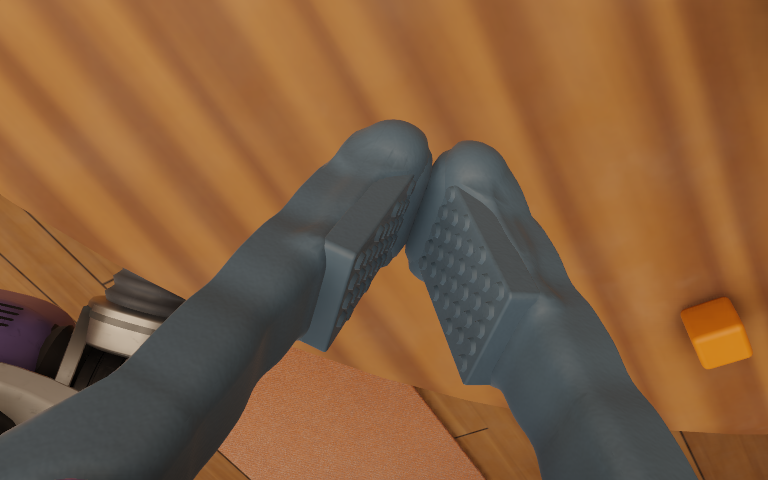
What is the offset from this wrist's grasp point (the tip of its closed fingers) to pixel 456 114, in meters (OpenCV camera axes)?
(0.024, -0.043, 0.144)

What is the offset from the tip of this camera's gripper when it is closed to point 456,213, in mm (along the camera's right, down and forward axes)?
(6, 6, -19)

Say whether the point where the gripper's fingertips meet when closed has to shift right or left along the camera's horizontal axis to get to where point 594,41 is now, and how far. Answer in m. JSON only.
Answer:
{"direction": "right", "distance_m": 0.075}

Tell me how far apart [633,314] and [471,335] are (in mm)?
257

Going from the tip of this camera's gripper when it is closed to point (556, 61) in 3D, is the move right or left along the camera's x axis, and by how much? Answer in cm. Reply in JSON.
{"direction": "right", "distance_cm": 6.2}

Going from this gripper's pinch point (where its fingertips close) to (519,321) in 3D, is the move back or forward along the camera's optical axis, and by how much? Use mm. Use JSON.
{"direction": "back", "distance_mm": 33}

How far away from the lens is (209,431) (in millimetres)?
78

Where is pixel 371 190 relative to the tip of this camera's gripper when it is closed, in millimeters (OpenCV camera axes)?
(-9, 2, -25)

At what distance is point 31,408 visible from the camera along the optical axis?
669 mm

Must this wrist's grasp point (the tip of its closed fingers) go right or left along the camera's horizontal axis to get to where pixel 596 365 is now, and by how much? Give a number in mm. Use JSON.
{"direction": "right", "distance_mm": 23}

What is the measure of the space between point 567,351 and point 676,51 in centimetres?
20.6

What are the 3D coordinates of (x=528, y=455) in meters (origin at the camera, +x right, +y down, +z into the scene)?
(0.351, 0.524, 1.600)

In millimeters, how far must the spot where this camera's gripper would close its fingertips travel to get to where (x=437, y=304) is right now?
26

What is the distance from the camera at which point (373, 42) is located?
263mm

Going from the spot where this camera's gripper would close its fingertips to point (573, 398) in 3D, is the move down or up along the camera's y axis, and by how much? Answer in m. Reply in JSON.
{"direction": "down", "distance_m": 0.032}

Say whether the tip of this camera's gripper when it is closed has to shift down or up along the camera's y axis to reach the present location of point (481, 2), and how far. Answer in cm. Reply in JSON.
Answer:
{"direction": "up", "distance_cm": 8.0}

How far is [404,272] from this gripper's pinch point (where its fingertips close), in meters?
0.198

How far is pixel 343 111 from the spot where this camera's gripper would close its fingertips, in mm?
155

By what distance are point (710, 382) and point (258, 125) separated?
0.916 ft

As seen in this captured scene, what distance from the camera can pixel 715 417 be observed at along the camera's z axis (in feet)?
1.249
